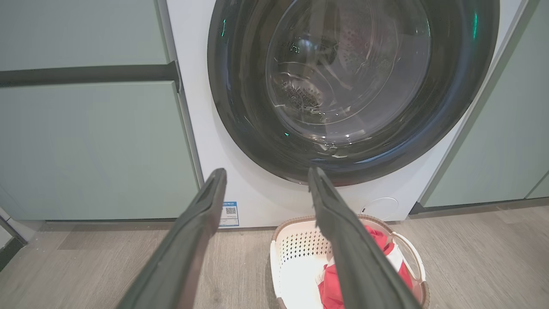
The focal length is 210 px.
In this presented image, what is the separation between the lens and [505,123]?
487 mm

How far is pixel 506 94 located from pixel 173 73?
70.2 centimetres

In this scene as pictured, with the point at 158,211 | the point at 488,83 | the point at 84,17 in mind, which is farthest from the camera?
the point at 158,211

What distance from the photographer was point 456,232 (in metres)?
0.675

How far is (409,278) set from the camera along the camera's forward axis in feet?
1.401

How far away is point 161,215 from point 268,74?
49.3 cm

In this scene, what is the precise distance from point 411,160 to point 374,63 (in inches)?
8.94

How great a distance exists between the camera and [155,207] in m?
0.581

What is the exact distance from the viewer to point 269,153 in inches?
17.78

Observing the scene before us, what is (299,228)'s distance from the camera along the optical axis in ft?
1.770

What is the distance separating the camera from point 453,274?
1.842 ft

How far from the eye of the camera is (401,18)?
13.92 inches

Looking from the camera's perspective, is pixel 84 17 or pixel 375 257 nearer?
pixel 375 257

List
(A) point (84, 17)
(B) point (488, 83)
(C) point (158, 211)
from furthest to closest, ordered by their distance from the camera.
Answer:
(C) point (158, 211), (B) point (488, 83), (A) point (84, 17)

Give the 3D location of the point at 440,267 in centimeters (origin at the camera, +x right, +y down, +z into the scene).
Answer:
(47.6, 33.6, 57.8)

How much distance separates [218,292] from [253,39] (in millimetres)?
586

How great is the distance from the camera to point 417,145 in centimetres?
44.4

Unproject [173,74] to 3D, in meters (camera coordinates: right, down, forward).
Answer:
(-0.180, -0.136, 0.382)

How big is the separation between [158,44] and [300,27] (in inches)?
9.52

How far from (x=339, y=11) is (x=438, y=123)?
11.56 inches

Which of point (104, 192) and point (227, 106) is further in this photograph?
point (104, 192)

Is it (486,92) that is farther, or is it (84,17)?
(486,92)

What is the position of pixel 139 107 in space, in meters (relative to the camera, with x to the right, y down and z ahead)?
(-0.262, -0.082, 0.411)
